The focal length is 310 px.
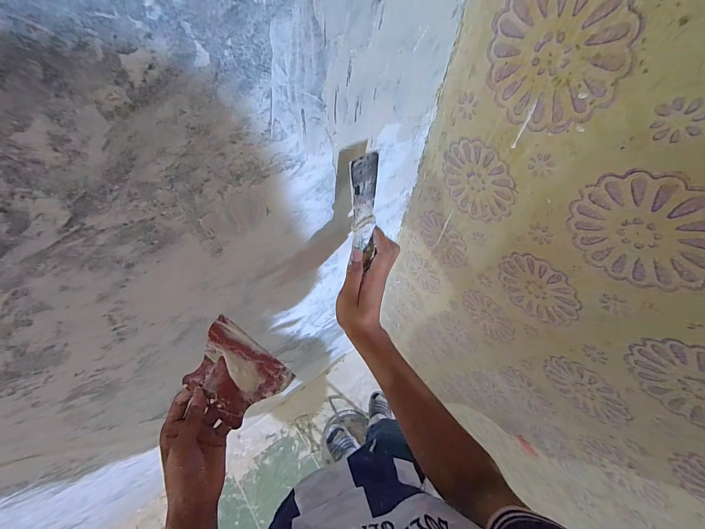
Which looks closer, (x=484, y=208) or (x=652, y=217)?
(x=652, y=217)

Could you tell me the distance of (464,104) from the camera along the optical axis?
1.065 feet

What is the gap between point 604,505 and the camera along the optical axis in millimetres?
556

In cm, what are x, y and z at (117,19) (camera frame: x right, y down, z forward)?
(-10.7, -11.1, 14.1)

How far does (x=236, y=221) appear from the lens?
0.301m

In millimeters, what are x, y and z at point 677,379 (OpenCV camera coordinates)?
(306, 109, 292)

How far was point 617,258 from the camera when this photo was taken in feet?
0.903

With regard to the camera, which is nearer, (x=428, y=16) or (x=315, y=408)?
(x=428, y=16)

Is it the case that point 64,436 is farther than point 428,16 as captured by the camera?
Yes

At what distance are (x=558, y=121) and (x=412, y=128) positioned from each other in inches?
6.16

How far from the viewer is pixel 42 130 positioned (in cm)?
15.5

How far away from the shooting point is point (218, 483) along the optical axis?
39.2 cm

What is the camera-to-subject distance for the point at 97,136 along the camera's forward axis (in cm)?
17.2

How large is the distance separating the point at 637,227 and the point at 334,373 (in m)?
1.888

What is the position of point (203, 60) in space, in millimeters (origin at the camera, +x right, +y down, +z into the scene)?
(-84, -115, 174)

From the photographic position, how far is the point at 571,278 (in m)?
0.331

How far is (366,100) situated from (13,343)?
362 mm

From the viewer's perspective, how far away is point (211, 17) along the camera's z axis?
161 mm

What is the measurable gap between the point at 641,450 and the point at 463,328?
12.16 inches

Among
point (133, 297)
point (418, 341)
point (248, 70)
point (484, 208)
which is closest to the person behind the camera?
point (248, 70)

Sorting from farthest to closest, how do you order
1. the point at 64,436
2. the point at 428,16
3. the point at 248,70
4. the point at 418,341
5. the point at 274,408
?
1. the point at 274,408
2. the point at 418,341
3. the point at 64,436
4. the point at 428,16
5. the point at 248,70

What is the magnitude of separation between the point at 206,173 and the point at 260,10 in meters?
0.114

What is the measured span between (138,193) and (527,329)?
492 mm
